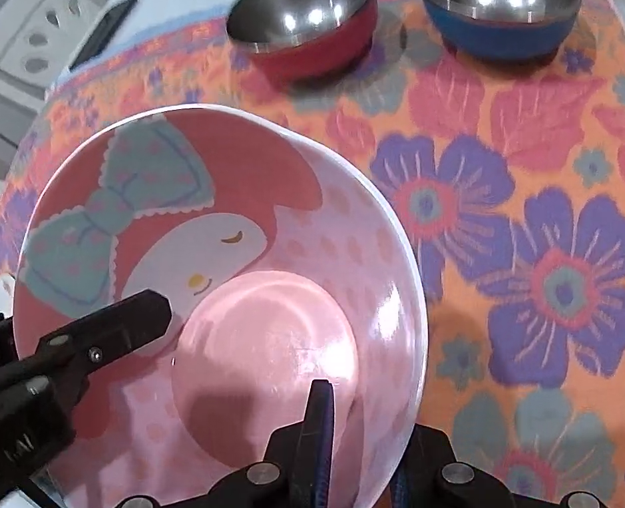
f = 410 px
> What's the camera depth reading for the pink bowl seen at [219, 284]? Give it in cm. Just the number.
17.4
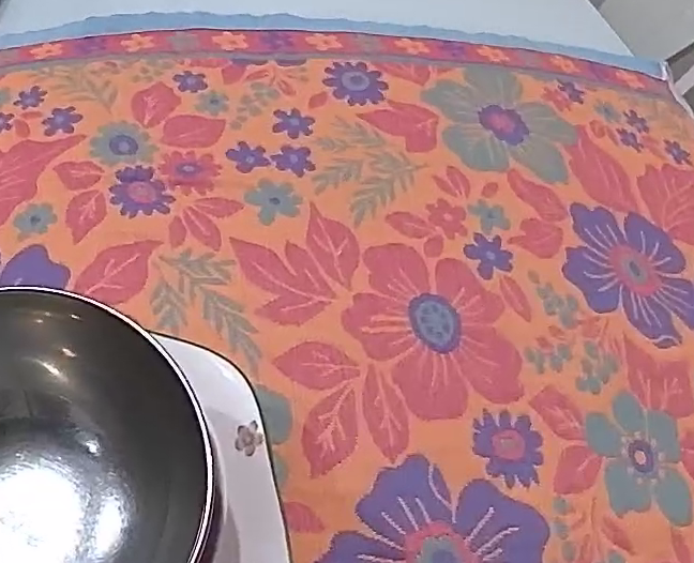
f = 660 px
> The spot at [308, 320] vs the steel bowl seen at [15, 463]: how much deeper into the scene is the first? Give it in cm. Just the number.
17.3
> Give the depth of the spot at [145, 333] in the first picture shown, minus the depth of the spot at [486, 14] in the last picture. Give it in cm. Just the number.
-48.5
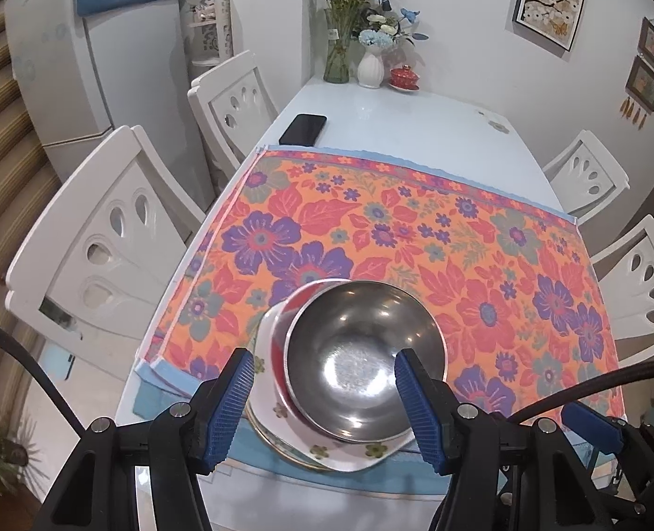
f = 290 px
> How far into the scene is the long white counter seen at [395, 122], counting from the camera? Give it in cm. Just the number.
69.3
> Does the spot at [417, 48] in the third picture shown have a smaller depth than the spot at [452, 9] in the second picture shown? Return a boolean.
False
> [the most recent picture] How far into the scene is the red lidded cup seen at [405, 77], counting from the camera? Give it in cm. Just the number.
80.8
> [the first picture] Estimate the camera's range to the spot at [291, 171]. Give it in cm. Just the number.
12.4
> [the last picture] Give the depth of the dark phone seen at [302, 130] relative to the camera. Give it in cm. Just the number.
61.1
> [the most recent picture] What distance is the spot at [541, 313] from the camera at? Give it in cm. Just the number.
35.8
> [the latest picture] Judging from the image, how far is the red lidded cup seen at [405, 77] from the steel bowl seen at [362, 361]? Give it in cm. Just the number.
96.3
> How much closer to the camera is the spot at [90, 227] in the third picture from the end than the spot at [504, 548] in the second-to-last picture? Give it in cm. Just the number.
14.8
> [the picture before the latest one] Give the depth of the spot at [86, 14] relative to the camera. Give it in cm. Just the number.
54.2
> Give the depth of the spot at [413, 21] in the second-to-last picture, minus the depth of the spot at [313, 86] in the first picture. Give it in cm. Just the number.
27.6
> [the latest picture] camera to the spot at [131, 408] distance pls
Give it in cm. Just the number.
25.6
